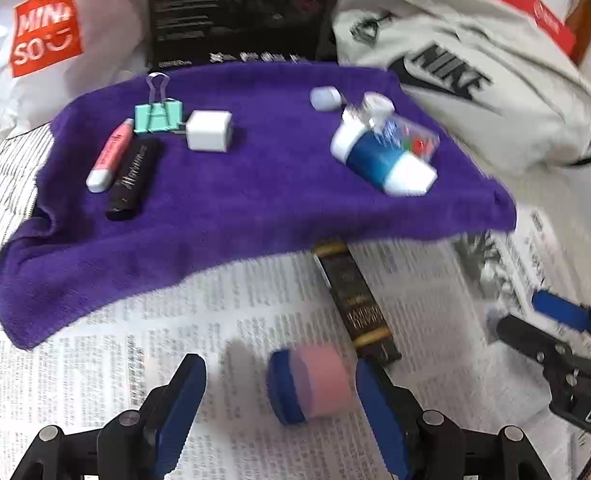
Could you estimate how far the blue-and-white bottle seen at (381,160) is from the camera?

19.4 centimeters.

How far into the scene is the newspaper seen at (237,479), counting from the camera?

9.9 centimeters.

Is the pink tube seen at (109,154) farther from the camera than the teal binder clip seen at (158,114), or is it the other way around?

The teal binder clip.

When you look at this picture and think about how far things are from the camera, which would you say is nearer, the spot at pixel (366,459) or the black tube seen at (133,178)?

The spot at pixel (366,459).

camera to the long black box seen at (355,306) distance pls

15.2 centimeters.

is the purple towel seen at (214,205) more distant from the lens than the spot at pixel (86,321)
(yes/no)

Yes.

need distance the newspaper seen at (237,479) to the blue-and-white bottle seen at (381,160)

20.8 centimeters.

